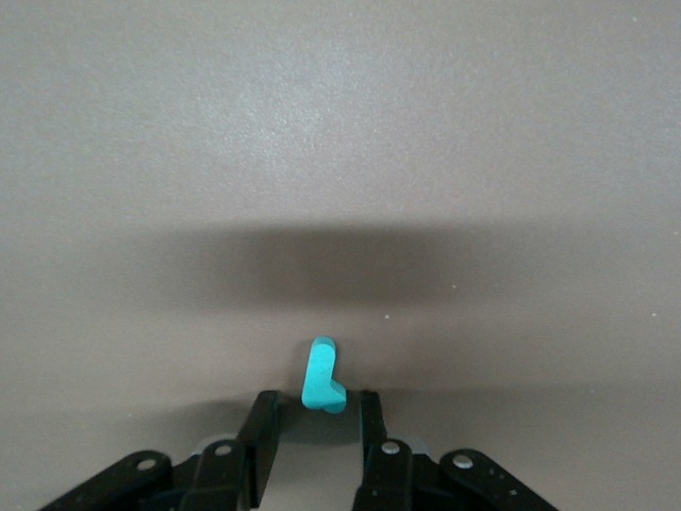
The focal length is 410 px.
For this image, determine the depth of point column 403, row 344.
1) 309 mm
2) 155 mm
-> 2) 155 mm
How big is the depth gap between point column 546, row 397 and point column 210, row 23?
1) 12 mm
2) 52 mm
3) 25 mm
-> 3) 25 mm
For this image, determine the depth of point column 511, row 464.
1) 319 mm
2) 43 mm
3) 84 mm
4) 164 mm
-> 4) 164 mm
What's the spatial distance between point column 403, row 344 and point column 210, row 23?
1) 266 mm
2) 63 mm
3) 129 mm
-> 3) 129 mm
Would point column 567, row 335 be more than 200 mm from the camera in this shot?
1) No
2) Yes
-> 1) No
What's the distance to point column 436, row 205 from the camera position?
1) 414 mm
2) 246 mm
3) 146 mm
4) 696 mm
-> 3) 146 mm
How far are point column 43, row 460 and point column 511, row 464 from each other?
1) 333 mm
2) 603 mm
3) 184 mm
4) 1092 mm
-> 3) 184 mm
